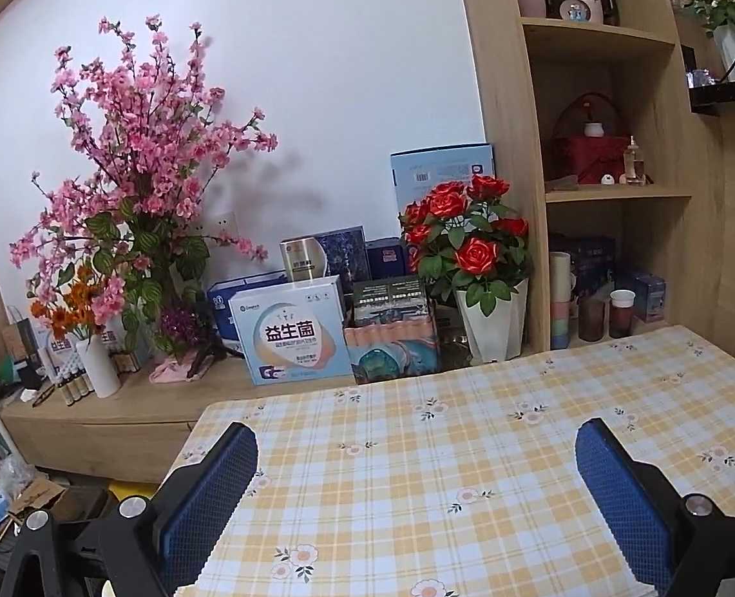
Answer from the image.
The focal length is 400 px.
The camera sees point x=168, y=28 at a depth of 38 inches.
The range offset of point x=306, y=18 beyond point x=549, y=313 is 6 inches.
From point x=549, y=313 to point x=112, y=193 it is 43 inches.
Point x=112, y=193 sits 33 inches from the camera.
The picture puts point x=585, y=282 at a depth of 41 inches.
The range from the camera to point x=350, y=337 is 34 inches.
